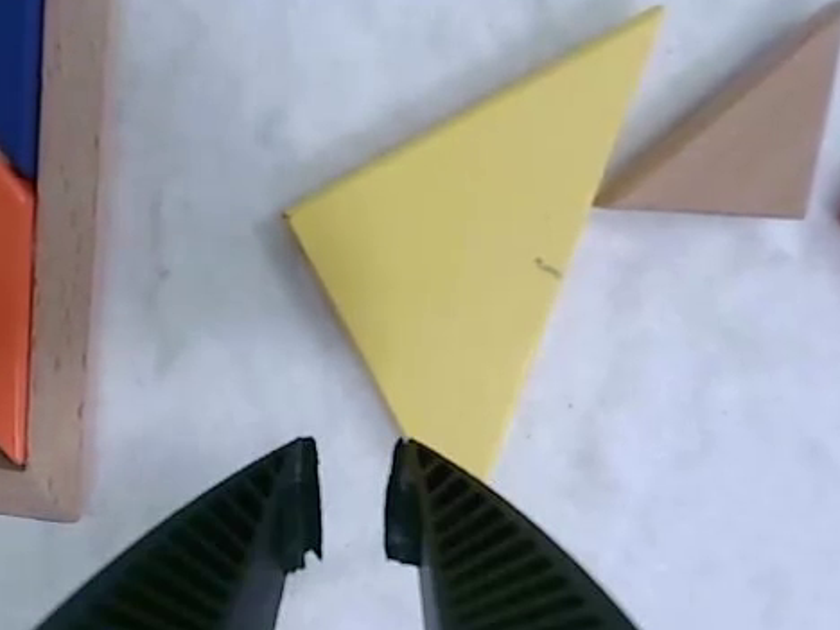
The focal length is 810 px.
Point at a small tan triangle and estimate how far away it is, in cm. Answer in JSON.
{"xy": [749, 142], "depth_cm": 12.8}
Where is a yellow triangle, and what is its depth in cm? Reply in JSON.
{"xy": [489, 262], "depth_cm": 13.5}
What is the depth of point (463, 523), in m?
0.105
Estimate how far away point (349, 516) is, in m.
0.155
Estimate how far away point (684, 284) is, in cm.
14.1
